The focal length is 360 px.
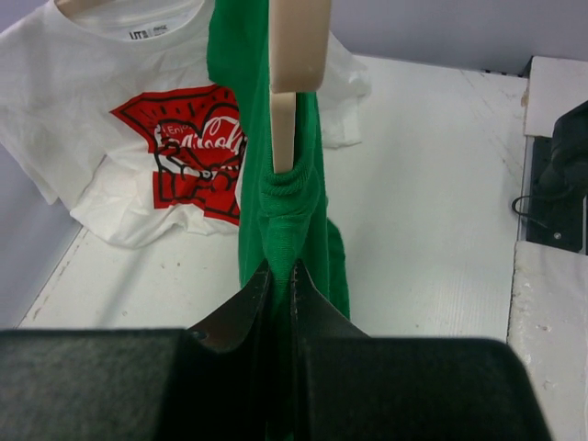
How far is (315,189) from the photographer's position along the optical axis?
0.469 feet

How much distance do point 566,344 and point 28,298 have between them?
810 mm

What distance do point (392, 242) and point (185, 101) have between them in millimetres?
387

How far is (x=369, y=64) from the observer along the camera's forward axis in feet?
2.423

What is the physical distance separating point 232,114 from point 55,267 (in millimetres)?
403

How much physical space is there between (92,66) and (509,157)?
25.52 inches

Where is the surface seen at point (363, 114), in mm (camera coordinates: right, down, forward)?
(121, -207, 679)

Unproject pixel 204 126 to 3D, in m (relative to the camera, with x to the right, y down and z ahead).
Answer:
(-0.155, -0.158, 0.582)

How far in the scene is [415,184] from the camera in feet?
1.966

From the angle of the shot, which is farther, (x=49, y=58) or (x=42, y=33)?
(x=49, y=58)

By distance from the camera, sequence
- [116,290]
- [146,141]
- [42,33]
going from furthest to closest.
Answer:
[146,141]
[116,290]
[42,33]

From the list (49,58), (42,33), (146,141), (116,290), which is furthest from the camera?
(146,141)

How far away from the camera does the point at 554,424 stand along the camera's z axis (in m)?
0.422

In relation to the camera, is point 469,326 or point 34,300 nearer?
point 469,326

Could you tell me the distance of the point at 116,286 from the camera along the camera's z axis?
0.578 m

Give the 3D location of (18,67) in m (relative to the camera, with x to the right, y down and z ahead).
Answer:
(-0.351, -0.194, 0.442)

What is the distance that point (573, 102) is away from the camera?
0.622 metres

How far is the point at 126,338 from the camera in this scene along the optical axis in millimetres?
37

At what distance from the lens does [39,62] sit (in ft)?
1.452

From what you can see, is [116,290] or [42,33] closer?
[42,33]

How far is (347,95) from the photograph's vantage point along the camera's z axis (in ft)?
2.192

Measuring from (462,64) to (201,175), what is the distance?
1.891 ft

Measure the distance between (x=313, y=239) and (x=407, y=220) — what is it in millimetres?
447
